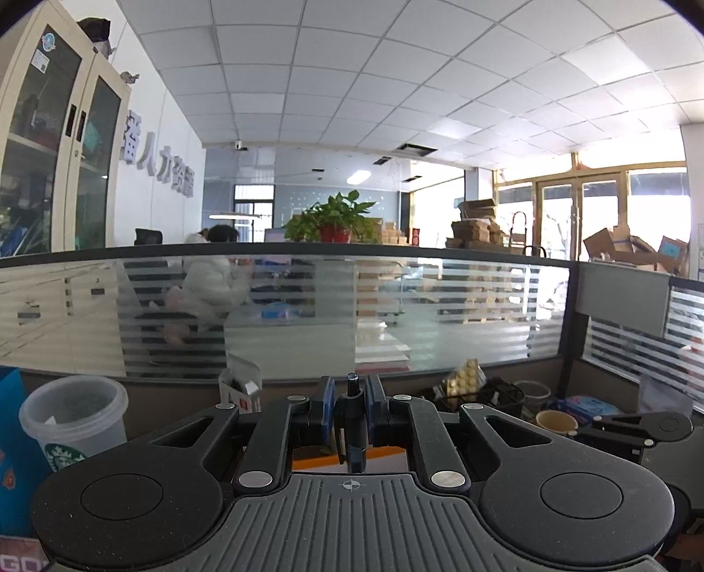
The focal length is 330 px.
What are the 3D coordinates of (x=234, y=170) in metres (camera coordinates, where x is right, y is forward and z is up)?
(-1.826, 4.524, 2.037)

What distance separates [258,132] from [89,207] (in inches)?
140.87

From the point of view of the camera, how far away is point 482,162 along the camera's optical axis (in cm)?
483.7

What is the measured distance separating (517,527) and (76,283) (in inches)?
23.80

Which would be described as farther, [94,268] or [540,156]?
[540,156]

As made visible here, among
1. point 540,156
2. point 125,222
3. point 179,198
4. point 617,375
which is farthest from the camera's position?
point 540,156

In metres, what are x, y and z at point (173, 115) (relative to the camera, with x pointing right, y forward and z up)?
(-1.852, 2.595, 1.939)

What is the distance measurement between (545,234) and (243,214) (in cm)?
466.8

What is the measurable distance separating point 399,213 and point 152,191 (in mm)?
4089

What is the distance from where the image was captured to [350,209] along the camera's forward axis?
1.44 m

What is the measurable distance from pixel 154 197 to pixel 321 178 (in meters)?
3.12

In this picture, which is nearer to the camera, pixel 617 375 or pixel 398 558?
pixel 398 558

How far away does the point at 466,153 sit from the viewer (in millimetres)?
4547

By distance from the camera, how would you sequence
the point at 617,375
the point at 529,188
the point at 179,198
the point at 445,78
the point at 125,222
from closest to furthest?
the point at 617,375 < the point at 125,222 < the point at 445,78 < the point at 179,198 < the point at 529,188

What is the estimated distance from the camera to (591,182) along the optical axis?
3.34 meters

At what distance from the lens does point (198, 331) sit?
46.5 cm

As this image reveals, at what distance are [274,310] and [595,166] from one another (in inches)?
184.60

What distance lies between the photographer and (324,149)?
470.7cm

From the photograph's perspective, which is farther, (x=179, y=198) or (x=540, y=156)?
(x=540, y=156)

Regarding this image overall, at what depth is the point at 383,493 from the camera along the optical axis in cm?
5.4

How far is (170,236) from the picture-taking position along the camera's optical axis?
10.398ft

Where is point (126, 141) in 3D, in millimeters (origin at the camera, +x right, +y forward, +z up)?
(-1564, 1658, 1122)

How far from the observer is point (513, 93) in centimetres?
238.2
